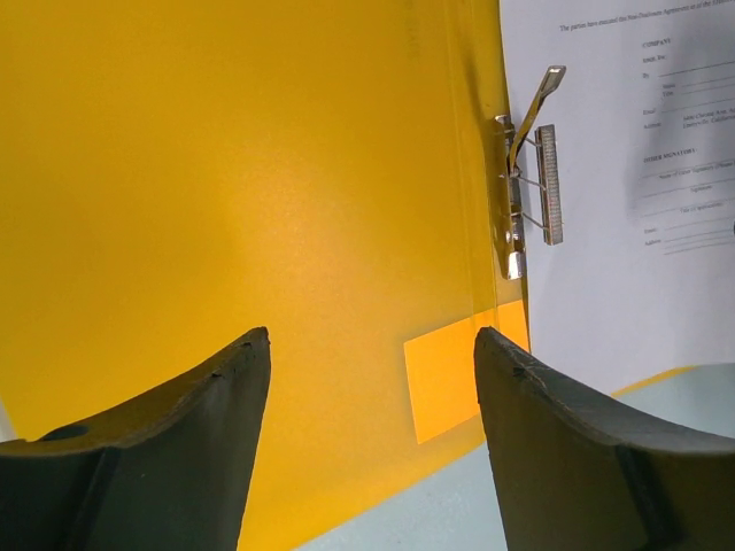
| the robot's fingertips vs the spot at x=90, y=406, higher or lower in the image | Higher. |
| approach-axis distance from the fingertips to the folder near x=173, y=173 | 0.087 m. |
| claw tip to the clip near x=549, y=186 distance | 0.194 m. |
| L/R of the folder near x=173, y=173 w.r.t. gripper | Left. |
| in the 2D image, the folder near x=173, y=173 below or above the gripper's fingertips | Above. |
